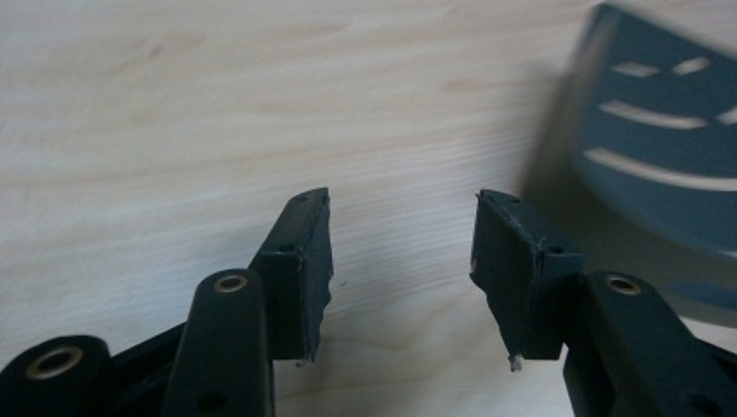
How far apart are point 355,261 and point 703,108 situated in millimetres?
226

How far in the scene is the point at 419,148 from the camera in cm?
16.9

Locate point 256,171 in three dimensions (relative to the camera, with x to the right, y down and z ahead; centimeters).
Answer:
(-4.5, -1.5, 15.0)

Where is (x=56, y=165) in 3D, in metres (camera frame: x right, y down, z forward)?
(-0.115, -0.016, 0.137)

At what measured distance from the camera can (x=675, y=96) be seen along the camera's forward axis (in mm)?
218

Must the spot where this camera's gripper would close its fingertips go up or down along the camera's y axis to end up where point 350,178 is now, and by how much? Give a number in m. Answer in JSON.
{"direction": "up", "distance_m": 0.020}

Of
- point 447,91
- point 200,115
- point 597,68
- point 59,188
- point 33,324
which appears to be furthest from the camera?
point 597,68

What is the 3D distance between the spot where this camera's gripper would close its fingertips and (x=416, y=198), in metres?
0.04

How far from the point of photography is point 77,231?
0.13 metres

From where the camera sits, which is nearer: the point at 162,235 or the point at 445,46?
the point at 162,235

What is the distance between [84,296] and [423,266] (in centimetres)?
11.1

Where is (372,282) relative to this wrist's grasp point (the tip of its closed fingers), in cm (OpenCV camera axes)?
(-0.8, 1.9, 2.0)

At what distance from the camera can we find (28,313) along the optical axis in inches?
4.41

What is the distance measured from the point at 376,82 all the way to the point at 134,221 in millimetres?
122

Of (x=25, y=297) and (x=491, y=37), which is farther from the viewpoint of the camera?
(x=491, y=37)

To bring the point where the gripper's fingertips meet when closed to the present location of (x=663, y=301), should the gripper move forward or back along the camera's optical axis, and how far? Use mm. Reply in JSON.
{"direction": "back", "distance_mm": 48}

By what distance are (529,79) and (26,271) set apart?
23.4cm

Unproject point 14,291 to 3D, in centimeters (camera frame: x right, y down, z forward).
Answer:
(-10.8, 2.5, 11.4)

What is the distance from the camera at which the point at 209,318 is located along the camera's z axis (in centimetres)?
6.2

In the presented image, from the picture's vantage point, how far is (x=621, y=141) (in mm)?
191

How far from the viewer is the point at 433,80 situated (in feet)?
0.64

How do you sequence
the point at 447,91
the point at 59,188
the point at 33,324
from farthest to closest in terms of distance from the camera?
1. the point at 447,91
2. the point at 59,188
3. the point at 33,324

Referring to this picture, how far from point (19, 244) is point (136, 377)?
95 millimetres

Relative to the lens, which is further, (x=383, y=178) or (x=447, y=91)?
(x=447, y=91)

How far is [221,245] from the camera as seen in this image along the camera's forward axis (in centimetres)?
13.2

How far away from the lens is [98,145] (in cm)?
14.4
